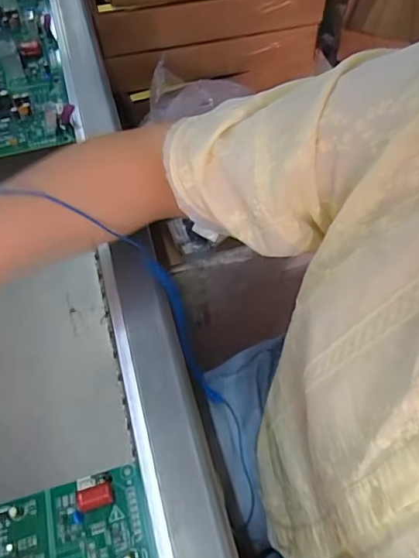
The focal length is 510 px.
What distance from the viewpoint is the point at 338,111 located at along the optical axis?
0.282 m

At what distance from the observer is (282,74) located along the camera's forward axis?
867 mm

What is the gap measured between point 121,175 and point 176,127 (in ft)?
0.185

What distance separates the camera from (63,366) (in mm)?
530

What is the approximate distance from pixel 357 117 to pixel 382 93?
0.058ft

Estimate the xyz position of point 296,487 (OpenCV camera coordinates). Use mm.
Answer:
(68, 161, 414)

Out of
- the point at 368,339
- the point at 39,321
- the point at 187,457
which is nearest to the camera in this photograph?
the point at 368,339

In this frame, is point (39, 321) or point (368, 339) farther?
point (39, 321)

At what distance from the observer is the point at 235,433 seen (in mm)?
531

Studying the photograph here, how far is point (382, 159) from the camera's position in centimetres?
26.1

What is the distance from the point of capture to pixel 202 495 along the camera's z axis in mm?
368

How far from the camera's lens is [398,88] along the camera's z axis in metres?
0.257

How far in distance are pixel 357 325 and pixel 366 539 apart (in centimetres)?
11.7

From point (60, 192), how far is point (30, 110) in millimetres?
240

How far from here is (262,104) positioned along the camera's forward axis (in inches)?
14.00

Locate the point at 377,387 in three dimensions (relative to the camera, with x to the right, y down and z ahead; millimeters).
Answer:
(94, 59, 287)

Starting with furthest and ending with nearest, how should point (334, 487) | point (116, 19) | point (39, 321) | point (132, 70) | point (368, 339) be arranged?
1. point (132, 70)
2. point (116, 19)
3. point (39, 321)
4. point (334, 487)
5. point (368, 339)

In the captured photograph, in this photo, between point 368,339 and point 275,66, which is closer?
point 368,339

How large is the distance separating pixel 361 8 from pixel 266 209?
3.288ft

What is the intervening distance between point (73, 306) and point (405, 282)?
0.377m

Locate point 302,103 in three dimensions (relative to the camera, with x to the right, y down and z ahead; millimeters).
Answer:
(59, -112, 313)

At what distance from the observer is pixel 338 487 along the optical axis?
31.7 centimetres
